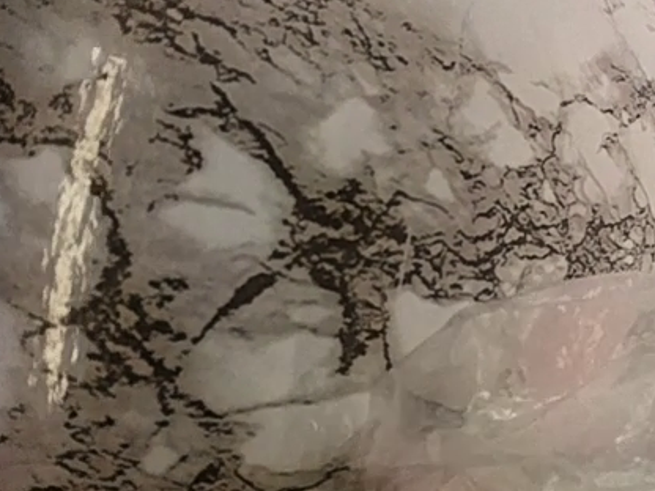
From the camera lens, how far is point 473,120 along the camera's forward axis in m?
0.104

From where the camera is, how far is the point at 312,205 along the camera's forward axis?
82 mm

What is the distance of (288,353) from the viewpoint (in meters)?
0.081

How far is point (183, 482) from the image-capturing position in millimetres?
70

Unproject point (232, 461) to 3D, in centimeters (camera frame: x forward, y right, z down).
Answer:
(7.5, -1.5, 3.2)

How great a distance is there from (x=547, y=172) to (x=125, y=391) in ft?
0.349

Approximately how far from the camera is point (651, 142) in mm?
170

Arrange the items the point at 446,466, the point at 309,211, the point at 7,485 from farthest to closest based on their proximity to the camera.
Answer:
1. the point at 446,466
2. the point at 309,211
3. the point at 7,485

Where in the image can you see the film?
[638,391]

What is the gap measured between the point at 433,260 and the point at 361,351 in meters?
0.023

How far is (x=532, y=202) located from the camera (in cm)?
11.9

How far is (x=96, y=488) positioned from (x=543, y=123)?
121 mm

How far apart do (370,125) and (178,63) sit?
3.5 centimetres

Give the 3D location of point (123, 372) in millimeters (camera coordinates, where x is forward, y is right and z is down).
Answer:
(65, -27, 16)

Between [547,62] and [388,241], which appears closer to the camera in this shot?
[388,241]

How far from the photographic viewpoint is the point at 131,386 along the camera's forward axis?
66mm

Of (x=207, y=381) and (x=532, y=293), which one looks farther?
(x=532, y=293)

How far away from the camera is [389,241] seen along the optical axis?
9.2cm
